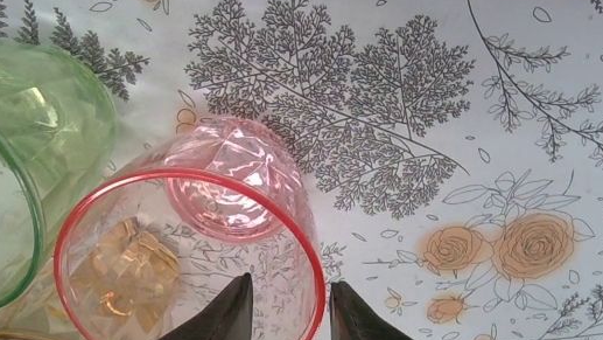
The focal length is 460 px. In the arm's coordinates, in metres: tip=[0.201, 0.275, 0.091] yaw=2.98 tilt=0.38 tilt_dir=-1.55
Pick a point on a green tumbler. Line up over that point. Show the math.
Green tumbler: pixel (20, 120)
Going straight down, the gripper lands at: (305, 191)
Offset right in the picture ≈ -0.078 m
Offset up in the picture ≈ 0.053 m
Picture right, in the arm's axes = (cos(yaw), sin(yaw)) = (cos(2.98), sin(2.98)) = (-0.987, 0.161)
Picture up, in the arm's axes = (-sin(yaw), cos(yaw)) = (-0.161, -0.987)
Move = offset right · picture right + offset up · picture up = -0.078 · (-0.987, 0.161) + 0.053 · (-0.161, -0.987) = (0.068, -0.065) m
Target = tip + move = (0.201, 0.275) + (0.068, -0.065) = (0.269, 0.210) m
Length of the move = √(0.068² + (-0.065)²) = 0.094 m
Already lined up (within 0.02 m)? 0.094 ≥ 0.02, so no
